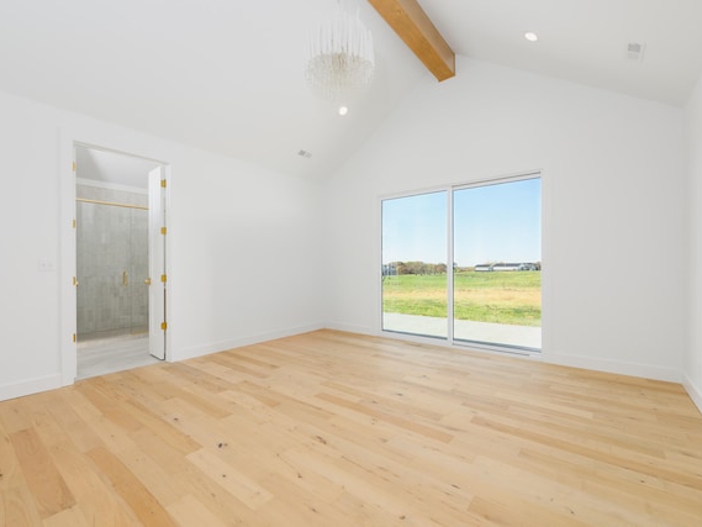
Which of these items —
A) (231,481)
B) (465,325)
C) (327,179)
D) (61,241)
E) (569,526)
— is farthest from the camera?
(327,179)

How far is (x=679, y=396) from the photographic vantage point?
2.81 metres

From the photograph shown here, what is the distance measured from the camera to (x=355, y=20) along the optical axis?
8.49 ft

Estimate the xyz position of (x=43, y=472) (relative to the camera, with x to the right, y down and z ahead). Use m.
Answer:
(-1.69, 1.15, 1.75)

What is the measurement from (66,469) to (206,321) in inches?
95.3

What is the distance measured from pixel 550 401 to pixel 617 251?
178 cm

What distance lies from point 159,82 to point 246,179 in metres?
1.66

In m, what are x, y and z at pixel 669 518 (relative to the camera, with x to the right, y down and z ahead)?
(1.40, 1.13, 1.49)

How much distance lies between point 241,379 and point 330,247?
3078 millimetres

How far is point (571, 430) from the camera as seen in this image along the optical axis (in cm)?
225

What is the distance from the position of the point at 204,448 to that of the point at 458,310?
137 inches

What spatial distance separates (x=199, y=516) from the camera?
1.45 m

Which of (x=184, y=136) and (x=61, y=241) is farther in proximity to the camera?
(x=184, y=136)

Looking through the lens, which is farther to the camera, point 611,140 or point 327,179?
point 327,179

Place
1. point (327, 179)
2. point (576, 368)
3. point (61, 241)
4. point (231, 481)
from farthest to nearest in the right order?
1. point (327, 179)
2. point (576, 368)
3. point (61, 241)
4. point (231, 481)

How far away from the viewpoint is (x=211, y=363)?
3.74 meters

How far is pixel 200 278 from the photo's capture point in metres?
4.10

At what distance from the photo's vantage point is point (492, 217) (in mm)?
4244

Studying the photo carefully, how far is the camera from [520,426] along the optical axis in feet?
7.56

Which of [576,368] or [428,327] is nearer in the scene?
[576,368]

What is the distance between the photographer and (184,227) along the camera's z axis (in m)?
3.94

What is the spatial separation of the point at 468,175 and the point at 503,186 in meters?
0.46

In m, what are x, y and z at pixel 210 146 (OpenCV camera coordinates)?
(-1.80, -1.49, 4.12)
